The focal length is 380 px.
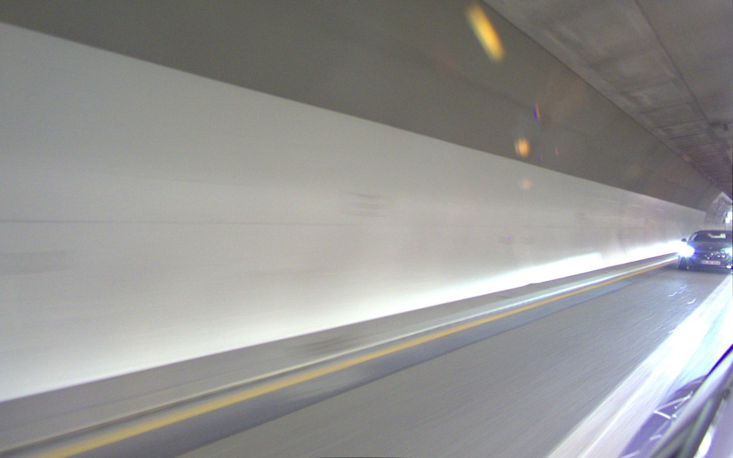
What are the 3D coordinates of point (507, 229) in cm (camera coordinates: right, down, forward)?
(350, 13, 910)

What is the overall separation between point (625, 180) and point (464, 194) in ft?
37.1

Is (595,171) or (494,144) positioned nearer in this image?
(494,144)

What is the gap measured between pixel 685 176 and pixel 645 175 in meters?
8.22

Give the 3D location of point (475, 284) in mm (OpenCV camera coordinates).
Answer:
(2321, 1181, 7702)

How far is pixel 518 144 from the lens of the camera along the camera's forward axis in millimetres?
8935

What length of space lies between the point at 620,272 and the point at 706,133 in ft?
26.3

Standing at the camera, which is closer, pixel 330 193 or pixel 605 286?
pixel 330 193

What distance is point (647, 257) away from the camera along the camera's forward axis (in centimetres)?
1749

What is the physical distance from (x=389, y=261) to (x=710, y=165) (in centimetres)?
2589

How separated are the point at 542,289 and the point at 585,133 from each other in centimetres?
505

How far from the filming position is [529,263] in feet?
31.5

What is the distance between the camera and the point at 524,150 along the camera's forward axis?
919 centimetres

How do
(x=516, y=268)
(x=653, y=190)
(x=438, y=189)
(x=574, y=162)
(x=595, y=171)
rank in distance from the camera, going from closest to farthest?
1. (x=438, y=189)
2. (x=516, y=268)
3. (x=574, y=162)
4. (x=595, y=171)
5. (x=653, y=190)

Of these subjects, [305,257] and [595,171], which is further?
[595,171]

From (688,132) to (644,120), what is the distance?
373 cm

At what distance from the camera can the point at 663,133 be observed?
14.6 metres

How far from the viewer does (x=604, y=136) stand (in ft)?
38.7

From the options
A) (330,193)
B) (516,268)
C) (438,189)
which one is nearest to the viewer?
(330,193)

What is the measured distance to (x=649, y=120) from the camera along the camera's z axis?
42.7 ft

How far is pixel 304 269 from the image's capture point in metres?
5.14

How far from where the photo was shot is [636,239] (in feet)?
56.4

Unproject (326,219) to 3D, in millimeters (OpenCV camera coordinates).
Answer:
(-505, -78, 5544)
